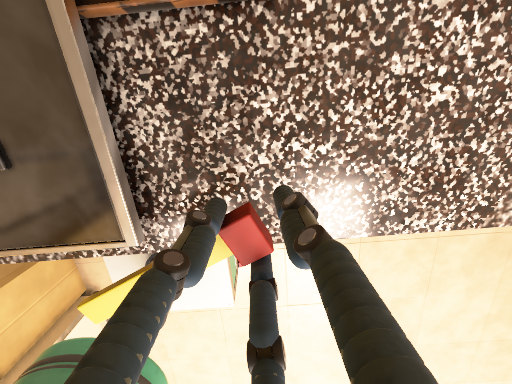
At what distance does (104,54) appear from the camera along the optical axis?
21.2cm

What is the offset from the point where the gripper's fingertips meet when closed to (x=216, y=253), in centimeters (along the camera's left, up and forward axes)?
(2.9, -2.3, 0.8)

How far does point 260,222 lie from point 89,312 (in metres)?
0.166

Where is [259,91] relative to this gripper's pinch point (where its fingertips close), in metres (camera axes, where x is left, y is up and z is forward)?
(-0.005, 0.124, 0.057)

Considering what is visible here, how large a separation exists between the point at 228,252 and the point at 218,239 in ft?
0.045

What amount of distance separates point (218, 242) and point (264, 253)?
3.6 cm

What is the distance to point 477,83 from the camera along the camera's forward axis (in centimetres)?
22.0

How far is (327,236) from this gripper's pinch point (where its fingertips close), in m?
0.084

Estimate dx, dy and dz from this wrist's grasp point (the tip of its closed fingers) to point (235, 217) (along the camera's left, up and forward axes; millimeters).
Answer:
(12, 7, -10)

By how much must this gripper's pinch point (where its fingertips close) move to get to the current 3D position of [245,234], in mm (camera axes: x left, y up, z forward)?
(6, -5, -11)

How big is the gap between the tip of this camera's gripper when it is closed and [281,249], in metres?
1.226

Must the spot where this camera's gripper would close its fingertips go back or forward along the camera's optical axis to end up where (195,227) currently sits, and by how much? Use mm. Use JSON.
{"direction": "back", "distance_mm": 39}

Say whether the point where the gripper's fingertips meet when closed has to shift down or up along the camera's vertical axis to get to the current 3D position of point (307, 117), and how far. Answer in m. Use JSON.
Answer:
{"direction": "up", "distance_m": 0.101}

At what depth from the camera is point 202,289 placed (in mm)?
1040

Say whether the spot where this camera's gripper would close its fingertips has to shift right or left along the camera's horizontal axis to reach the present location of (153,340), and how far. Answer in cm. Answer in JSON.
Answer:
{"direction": "left", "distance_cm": 3.0}

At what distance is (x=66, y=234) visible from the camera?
242 mm

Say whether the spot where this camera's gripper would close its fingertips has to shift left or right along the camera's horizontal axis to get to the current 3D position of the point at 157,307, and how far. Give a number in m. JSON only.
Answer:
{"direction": "left", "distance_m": 0.031}

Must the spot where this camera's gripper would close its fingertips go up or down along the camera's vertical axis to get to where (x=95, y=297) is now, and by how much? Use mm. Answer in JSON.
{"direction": "down", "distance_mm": 63}

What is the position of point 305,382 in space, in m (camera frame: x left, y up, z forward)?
(-0.387, -1.488, 1.753)

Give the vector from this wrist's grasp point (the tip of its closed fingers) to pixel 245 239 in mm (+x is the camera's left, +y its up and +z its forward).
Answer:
(6, -9, -10)
